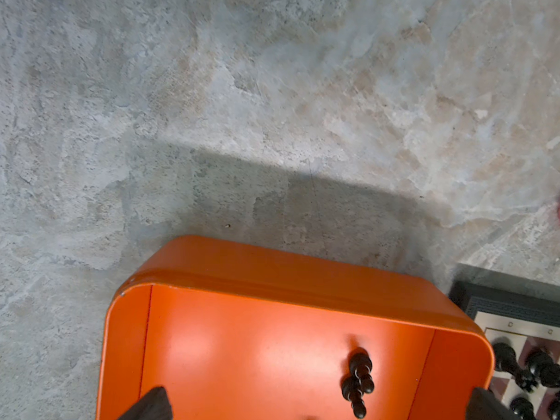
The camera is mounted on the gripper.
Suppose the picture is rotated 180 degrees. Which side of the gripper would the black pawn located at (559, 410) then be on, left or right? Left
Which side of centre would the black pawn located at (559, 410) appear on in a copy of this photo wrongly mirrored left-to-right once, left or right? Left
